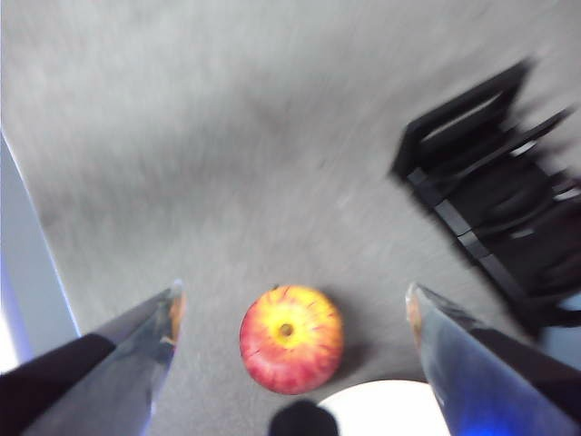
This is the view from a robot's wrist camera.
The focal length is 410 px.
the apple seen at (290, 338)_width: 0.066 metres
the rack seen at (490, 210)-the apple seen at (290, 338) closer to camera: the apple
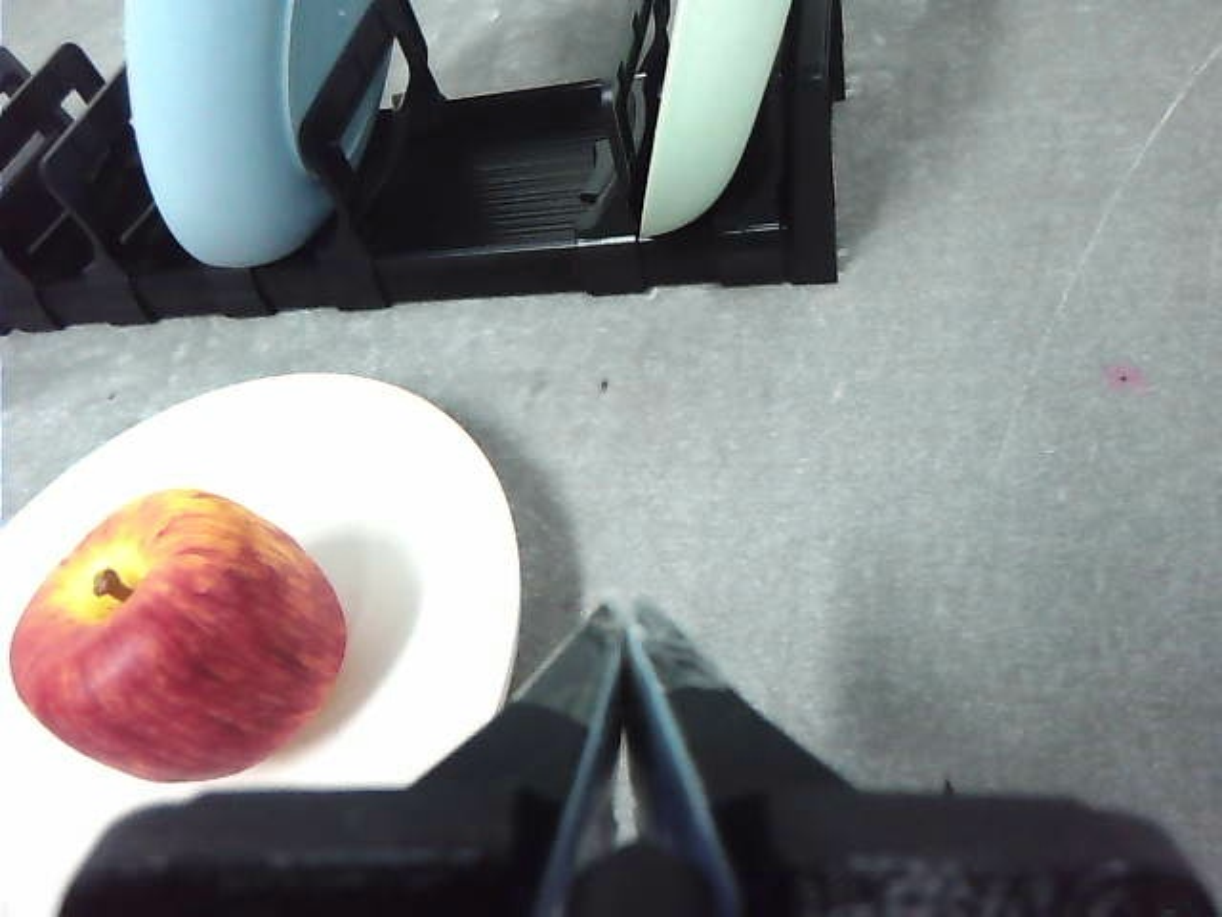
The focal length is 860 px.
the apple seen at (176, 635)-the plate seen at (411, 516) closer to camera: the apple
